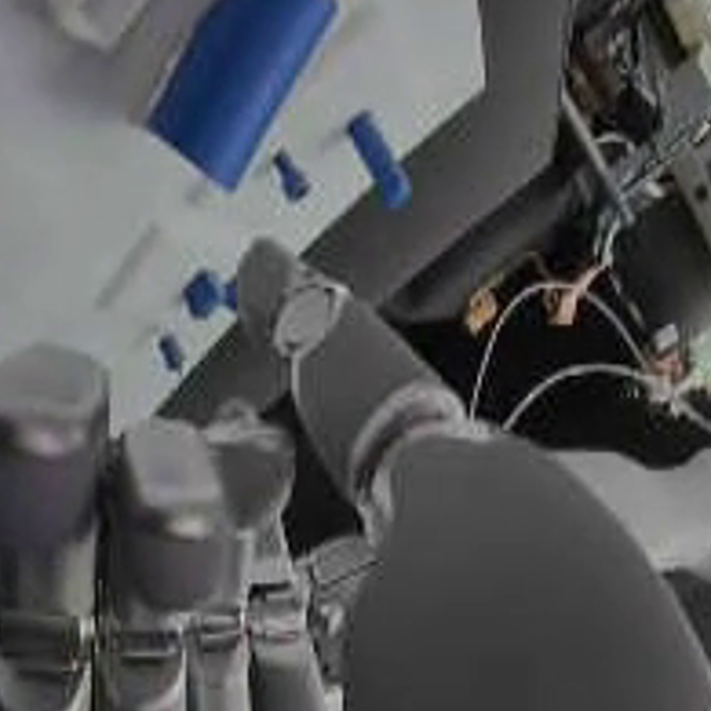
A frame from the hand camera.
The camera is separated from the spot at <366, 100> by 0.263 metres.
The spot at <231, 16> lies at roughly 0.136 metres from the camera.
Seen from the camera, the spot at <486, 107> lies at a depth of 0.381 metres.
